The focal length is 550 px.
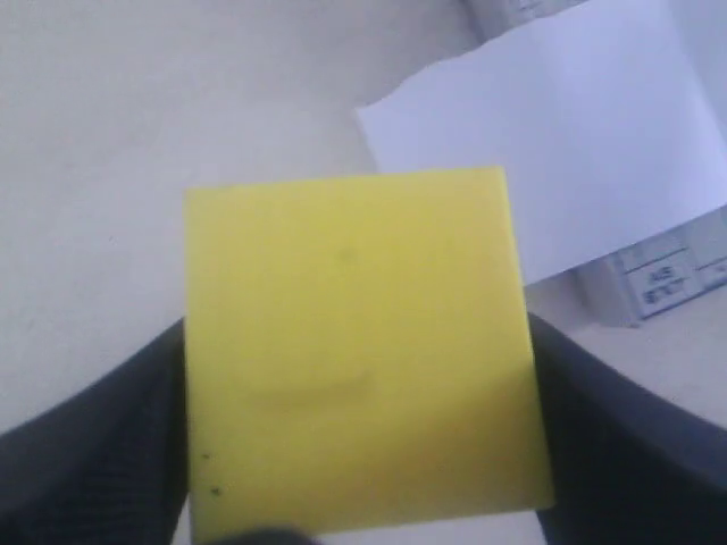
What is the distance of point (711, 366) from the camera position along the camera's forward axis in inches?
10.25

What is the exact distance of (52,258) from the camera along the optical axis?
246 mm

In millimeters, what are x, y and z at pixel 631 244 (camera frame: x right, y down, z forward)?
(113, -1, 227)

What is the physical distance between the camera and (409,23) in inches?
10.79

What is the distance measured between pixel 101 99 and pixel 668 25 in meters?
0.26

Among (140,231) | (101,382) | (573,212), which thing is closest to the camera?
(101,382)

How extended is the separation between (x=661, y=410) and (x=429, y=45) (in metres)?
0.23

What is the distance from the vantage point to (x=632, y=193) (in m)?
0.23

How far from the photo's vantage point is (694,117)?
0.24 m

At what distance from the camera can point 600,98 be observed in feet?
0.77

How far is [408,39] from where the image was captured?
273mm

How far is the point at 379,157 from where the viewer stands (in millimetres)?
251

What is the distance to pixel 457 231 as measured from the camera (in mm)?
107

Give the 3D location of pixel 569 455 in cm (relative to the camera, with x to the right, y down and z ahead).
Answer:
(3.6, 3.5, 9.2)

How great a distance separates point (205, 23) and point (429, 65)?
111 mm

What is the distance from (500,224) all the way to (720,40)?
20.7 cm

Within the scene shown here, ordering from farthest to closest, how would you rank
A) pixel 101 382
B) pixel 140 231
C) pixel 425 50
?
1. pixel 425 50
2. pixel 140 231
3. pixel 101 382

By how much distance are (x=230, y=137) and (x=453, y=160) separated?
10.6cm

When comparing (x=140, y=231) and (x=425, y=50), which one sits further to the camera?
(x=425, y=50)

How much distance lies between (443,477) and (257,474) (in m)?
0.02

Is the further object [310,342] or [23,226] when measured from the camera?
[23,226]

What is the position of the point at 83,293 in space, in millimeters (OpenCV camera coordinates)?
(-121, 20, 245)

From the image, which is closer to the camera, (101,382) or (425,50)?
(101,382)
